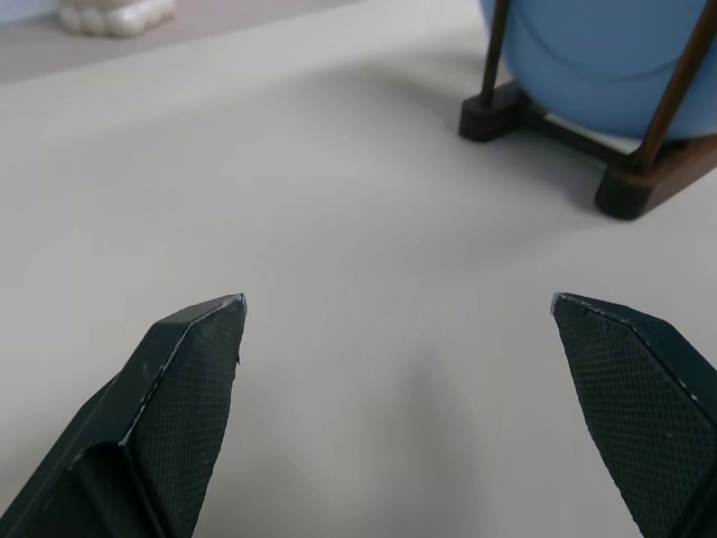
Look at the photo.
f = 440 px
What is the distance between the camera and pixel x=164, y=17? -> about 19.0 inches
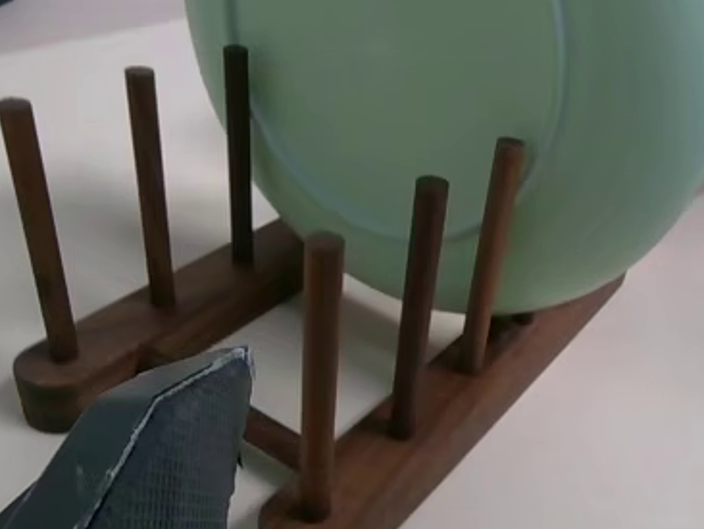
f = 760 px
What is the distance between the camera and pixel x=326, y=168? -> about 10.6 inches
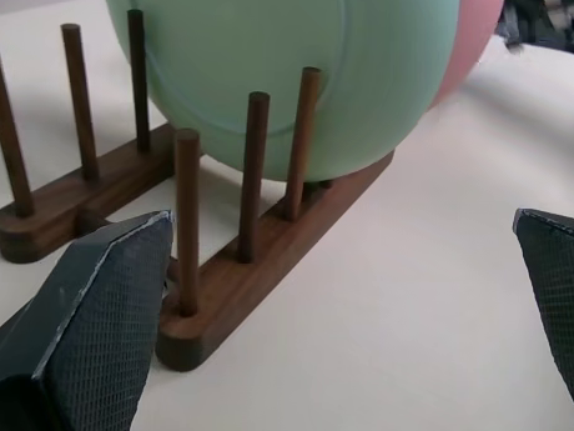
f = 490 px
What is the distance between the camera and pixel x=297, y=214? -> about 9.8 inches
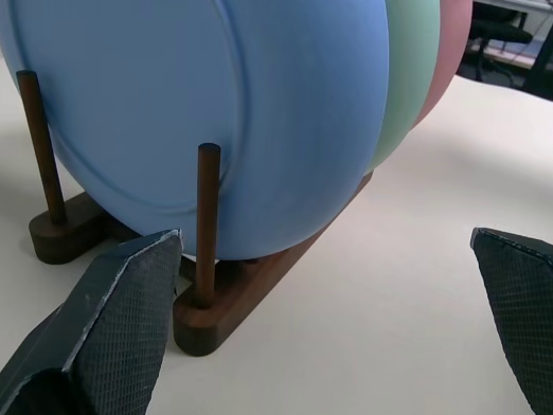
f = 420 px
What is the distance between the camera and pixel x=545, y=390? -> about 2.8 inches
